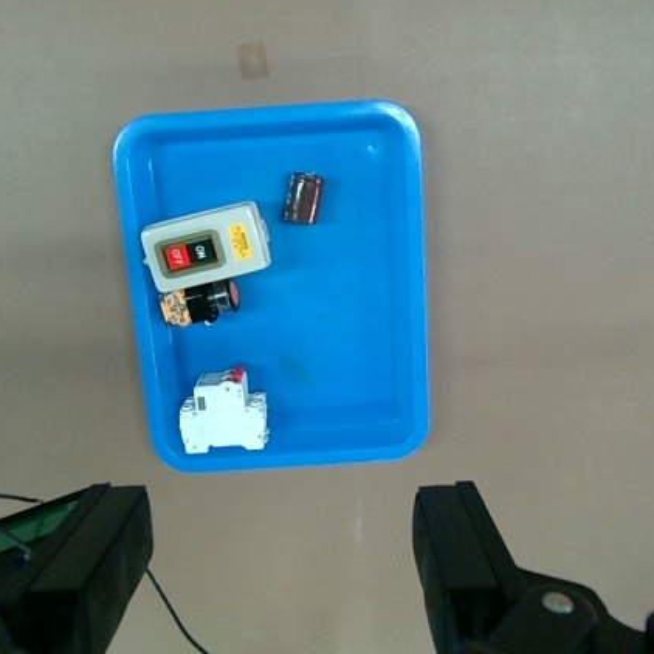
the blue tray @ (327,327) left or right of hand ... right
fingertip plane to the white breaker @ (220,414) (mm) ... 383
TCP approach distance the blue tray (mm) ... 411
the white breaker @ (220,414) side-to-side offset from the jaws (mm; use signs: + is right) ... -83
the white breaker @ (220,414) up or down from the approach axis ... down
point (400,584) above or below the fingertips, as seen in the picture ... below
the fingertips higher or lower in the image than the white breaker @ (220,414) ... lower
